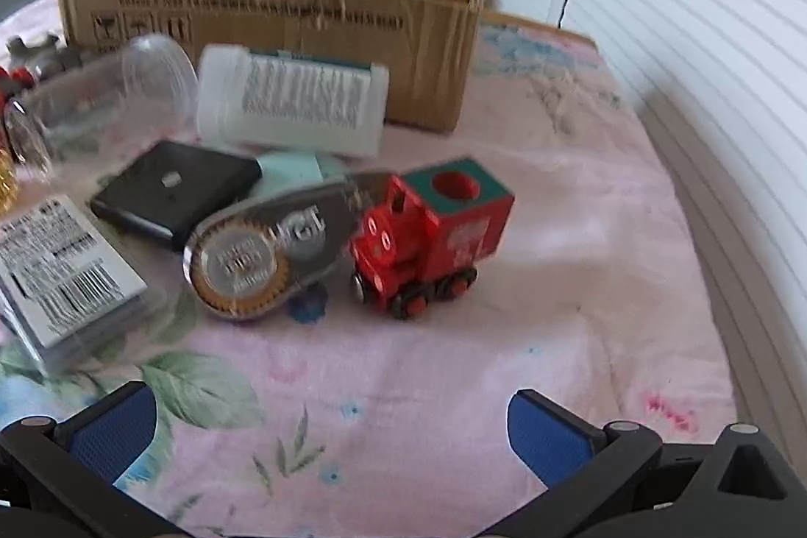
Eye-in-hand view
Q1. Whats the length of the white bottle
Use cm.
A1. roughly 8.2 centimeters

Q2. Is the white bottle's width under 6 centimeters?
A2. yes

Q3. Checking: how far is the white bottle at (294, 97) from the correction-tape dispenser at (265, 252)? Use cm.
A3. roughly 7.4 centimeters

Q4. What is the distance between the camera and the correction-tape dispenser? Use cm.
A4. roughly 19.5 centimeters

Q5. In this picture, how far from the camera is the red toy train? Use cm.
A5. roughly 17.9 centimeters

